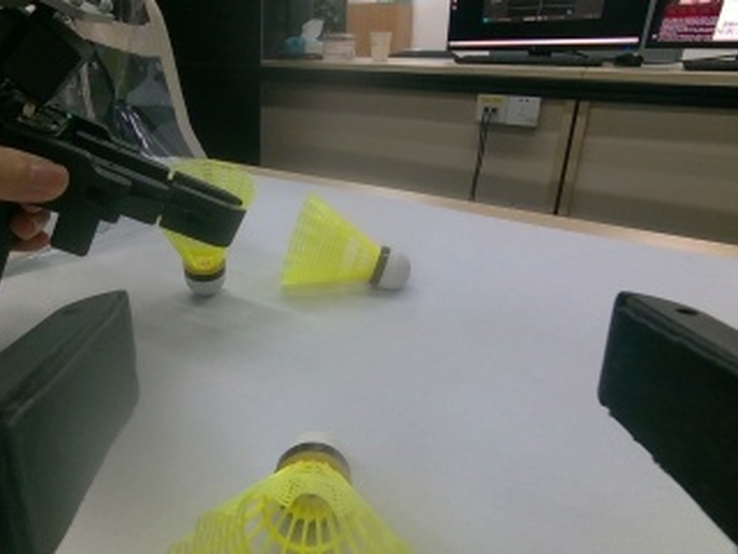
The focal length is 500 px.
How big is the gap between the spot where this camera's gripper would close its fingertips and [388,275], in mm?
215

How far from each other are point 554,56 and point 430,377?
1.573 meters

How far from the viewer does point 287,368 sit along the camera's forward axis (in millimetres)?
253

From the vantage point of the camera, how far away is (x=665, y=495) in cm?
19.5

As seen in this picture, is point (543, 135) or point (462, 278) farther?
point (543, 135)

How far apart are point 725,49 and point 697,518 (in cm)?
164.9

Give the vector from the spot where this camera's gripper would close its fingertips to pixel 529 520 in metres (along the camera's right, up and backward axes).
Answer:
(0.058, -0.079, -0.068)

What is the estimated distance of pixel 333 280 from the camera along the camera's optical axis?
334 millimetres

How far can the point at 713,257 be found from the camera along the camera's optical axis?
0.398 metres

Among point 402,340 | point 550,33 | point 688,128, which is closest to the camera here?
point 402,340

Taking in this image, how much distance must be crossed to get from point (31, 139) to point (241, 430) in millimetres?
150

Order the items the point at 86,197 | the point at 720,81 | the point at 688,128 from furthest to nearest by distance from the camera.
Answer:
the point at 688,128, the point at 720,81, the point at 86,197

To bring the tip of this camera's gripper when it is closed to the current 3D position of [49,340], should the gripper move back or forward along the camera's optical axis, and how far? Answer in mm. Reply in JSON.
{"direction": "back", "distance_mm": 44}

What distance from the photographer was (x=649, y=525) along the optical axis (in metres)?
0.183

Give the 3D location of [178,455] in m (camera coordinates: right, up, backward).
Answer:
(-0.077, -0.073, -0.197)

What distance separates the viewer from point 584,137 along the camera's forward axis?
54.36 inches

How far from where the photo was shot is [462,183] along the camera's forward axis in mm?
1556

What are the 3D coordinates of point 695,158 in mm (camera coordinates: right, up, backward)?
(796, 292, -1300)

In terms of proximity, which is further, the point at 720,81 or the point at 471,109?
the point at 471,109

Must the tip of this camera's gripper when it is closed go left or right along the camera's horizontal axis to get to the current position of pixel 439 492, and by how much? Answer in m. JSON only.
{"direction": "right", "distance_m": 0.028}

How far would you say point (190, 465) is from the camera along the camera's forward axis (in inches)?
7.57

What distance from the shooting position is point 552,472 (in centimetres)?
20.2

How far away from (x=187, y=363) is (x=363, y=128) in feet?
4.826

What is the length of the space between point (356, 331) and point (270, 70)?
1.508 m

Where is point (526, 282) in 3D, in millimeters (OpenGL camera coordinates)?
(107, -4, -353)

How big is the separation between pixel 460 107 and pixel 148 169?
4.410ft

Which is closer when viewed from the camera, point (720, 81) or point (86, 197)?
point (86, 197)
